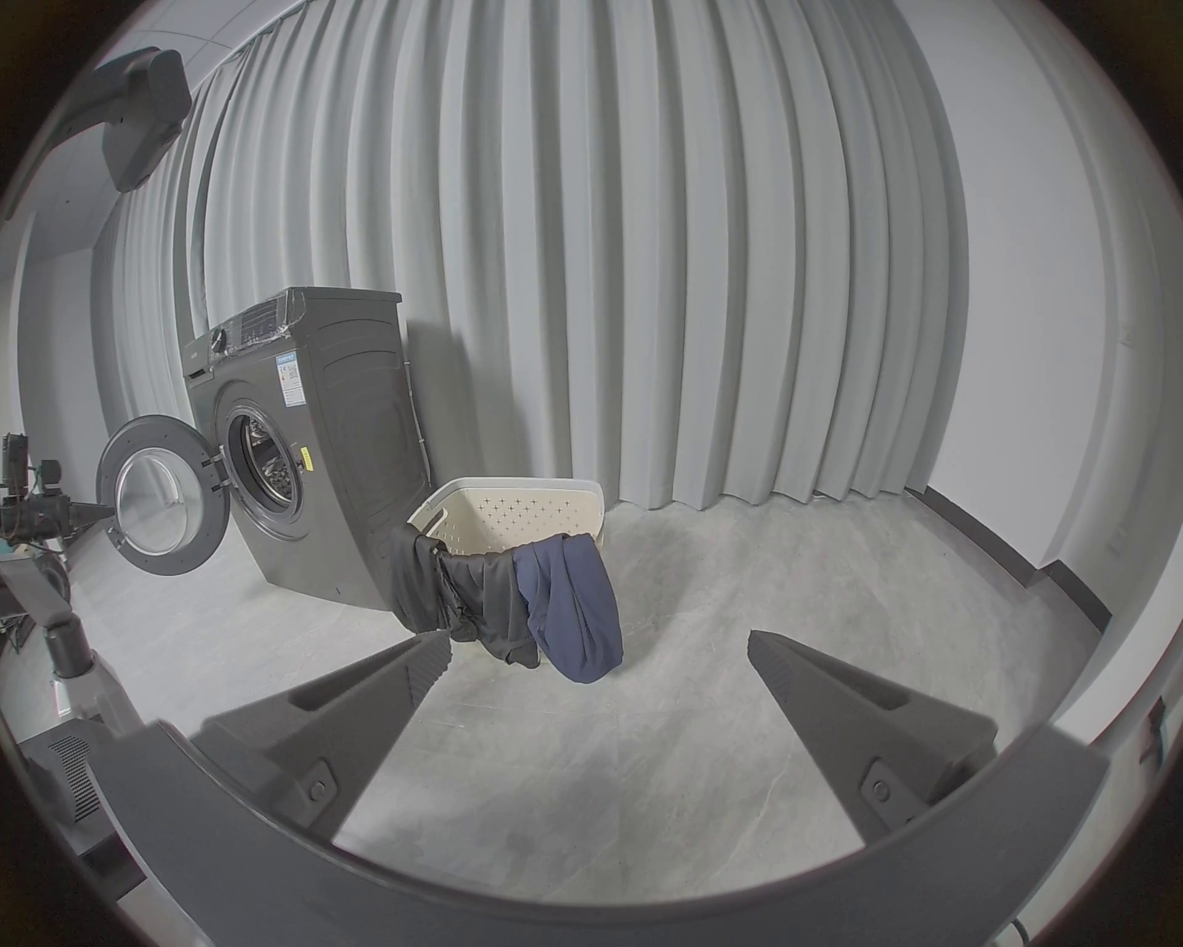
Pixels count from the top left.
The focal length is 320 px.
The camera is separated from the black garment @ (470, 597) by 0.542 m.
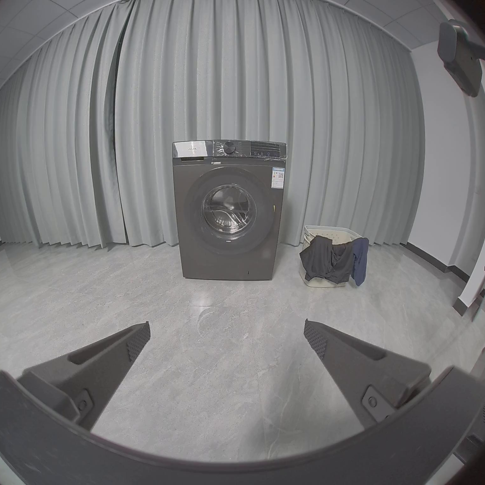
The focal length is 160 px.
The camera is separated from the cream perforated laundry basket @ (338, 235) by 1.055 m.
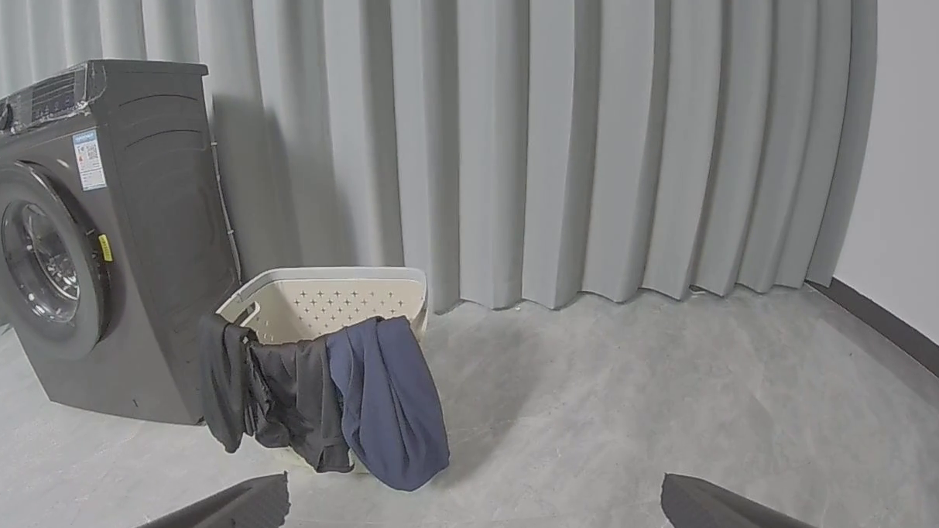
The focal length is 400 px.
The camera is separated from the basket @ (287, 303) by 0.863 m.
